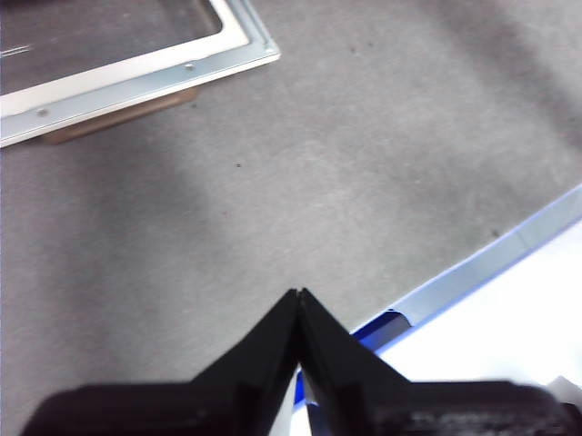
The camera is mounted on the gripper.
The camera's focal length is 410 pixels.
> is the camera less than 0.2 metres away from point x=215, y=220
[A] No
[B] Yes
A
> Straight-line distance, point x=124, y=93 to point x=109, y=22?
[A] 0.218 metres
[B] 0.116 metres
B
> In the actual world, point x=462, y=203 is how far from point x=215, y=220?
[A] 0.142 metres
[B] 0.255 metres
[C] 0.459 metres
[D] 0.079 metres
B
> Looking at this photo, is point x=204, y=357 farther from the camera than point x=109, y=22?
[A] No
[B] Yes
A
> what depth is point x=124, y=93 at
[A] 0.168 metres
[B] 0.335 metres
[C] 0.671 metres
B
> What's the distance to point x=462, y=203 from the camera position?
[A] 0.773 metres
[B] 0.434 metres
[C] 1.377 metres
B
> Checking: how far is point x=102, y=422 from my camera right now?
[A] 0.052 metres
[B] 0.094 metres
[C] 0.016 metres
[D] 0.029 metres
A
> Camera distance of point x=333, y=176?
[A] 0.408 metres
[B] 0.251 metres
A
